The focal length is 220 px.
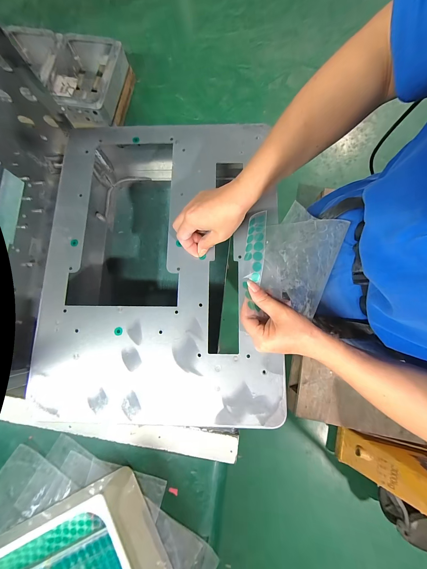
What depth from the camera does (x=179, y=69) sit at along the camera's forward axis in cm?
141.1

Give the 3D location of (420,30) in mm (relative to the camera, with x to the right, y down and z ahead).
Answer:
(168, -207, 182)

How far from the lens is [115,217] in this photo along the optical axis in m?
0.48

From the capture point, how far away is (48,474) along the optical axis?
39.9 centimetres

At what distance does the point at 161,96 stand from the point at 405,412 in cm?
176.3

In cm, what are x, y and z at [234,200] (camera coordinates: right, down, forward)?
(2.5, -9.9, 26.2)

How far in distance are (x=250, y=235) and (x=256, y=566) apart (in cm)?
148.8

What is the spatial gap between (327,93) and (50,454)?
26.45 inches

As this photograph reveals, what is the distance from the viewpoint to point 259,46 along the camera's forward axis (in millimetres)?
1448

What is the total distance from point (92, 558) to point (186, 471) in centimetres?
19.1

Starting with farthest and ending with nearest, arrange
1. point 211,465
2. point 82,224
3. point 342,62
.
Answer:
point 211,465
point 82,224
point 342,62

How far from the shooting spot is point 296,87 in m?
1.45

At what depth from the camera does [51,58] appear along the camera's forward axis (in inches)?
48.76

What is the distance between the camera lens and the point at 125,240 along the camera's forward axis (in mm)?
486

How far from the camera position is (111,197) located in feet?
1.58

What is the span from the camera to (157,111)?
53.56 inches

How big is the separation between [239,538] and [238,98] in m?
2.37

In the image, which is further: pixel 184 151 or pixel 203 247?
pixel 184 151

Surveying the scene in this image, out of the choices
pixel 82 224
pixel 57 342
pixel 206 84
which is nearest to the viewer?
pixel 57 342

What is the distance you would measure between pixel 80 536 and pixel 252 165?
64.0 centimetres

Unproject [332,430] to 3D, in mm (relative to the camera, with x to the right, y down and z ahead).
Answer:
(576, 706, 1086)

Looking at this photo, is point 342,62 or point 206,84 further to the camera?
point 206,84

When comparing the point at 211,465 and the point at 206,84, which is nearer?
the point at 211,465
